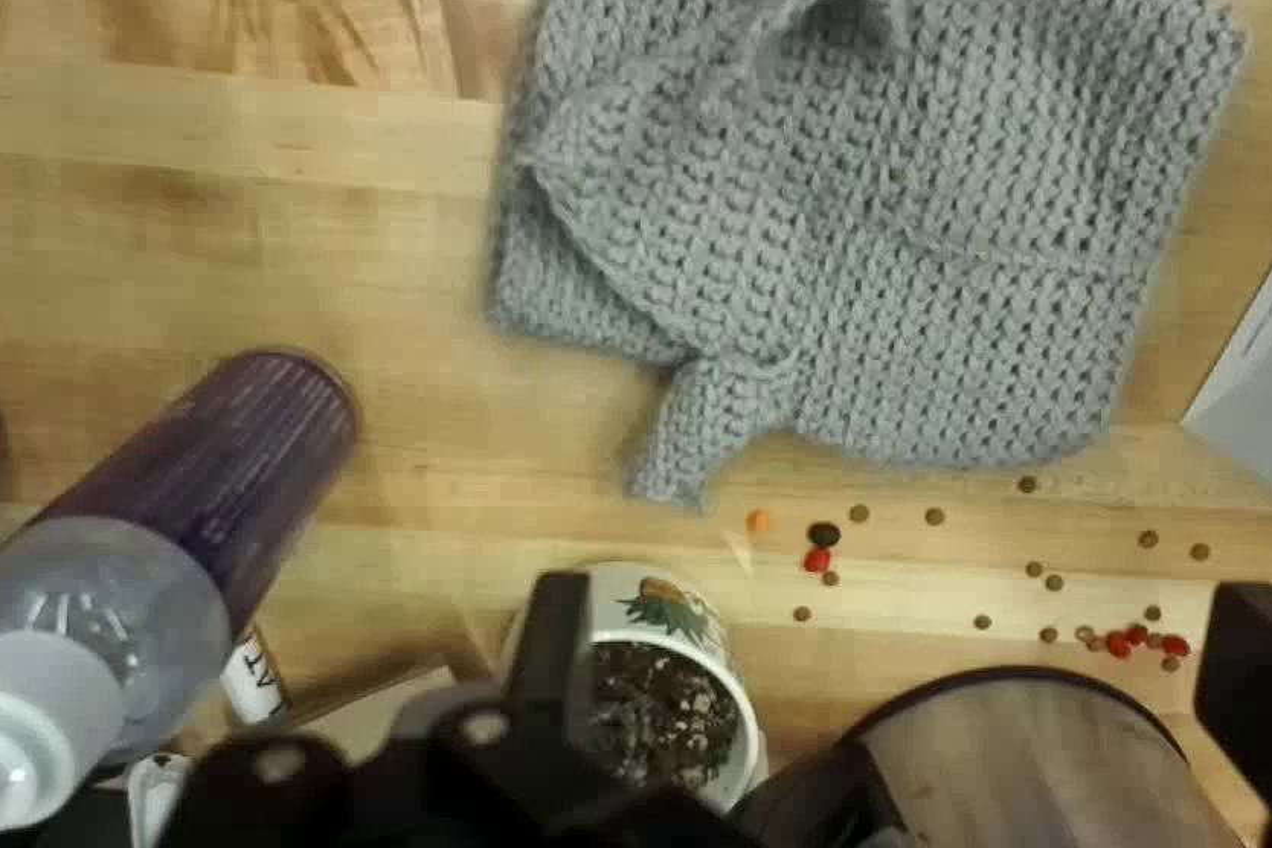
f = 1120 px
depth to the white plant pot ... 33 cm
